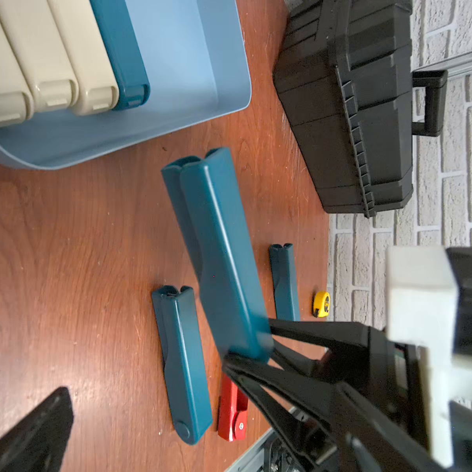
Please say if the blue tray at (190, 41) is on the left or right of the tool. Left
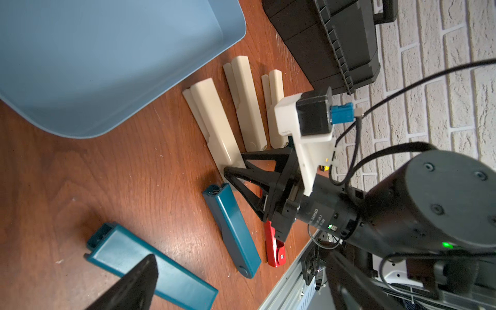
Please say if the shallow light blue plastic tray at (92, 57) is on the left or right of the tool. Left
